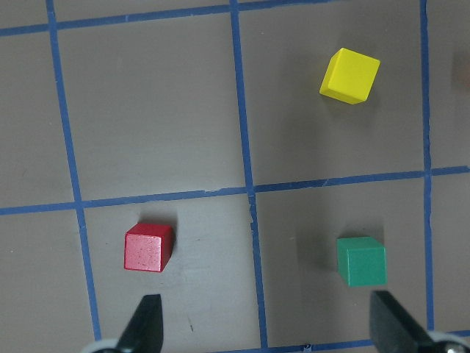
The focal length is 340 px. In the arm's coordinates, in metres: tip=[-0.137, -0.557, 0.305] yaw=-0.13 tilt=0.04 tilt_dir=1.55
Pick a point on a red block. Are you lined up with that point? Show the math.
Red block: at (149, 242)
Going straight down, the gripper lands at: (249, 203)
Error right in the image ≈ -0.126 m
Error up in the image ≈ -0.038 m
Image right, in the arm's axes = (cos(yaw), sin(yaw)) = (cos(-0.13), sin(-0.13)) = (0.992, -0.130)
Image up, in the arm's axes = (-sin(yaw), cos(yaw)) = (0.130, 0.992)
Move = error right · image right + error up · image up = -0.126 · (0.992, -0.130) + (-0.038) · (0.130, 0.992) = (-0.130, -0.021) m
New position = tip + move = (-0.137, -0.557) + (-0.130, -0.021) = (-0.267, -0.578) m
Distance to move = √((-0.130)² + (-0.021)²) = 0.132 m
Lined up (within 0.02 m)? 0.132 ≥ 0.02, so no
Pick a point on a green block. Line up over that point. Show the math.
Green block: at (361, 255)
Going straight down, the gripper lands at: (249, 203)
Error right in the image ≈ 0.138 m
Error up in the image ≈ -0.061 m
Image right, in the arm's axes = (cos(yaw), sin(yaw)) = (cos(-0.13), sin(-0.13)) = (0.992, -0.130)
Image up, in the arm's axes = (-sin(yaw), cos(yaw)) = (0.130, 0.992)
Move = error right · image right + error up · image up = 0.138 · (0.992, -0.130) + (-0.061) · (0.130, 0.992) = (0.129, -0.078) m
New position = tip + move = (-0.137, -0.557) + (0.129, -0.078) = (-0.008, -0.635) m
Distance to move = √(0.129² + (-0.078)²) = 0.151 m
Lined up already (within 0.02 m)? 0.151 ≥ 0.02, so no
